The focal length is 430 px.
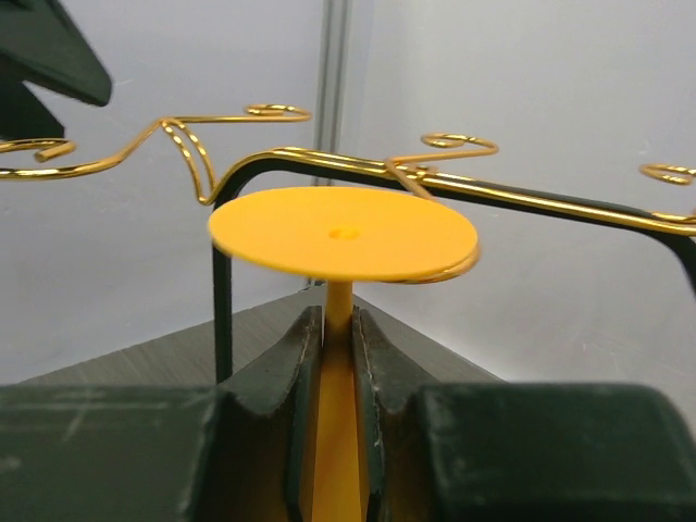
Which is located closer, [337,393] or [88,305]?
[337,393]

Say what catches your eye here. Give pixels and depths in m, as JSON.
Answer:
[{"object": "foot disc", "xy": [343, 233], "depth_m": 0.112}]

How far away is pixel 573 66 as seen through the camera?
41.7 centimetres

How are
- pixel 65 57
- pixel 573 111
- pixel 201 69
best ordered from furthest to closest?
pixel 201 69
pixel 573 111
pixel 65 57

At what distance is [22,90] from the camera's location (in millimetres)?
206

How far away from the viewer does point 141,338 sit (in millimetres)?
580

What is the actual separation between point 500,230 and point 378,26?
12.62 inches

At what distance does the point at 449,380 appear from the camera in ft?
1.695

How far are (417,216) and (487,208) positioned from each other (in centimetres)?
42.5

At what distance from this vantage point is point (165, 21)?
0.471 m

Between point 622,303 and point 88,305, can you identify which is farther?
point 88,305

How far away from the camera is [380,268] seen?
0.309ft

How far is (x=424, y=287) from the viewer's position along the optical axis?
2.012 ft

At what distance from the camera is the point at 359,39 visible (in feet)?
1.969

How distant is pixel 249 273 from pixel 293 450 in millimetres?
615

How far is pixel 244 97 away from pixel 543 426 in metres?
0.600

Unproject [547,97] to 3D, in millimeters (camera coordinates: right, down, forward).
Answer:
(213, -175, 440)

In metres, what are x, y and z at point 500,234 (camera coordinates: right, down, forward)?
(0.190, -0.038, 0.511)
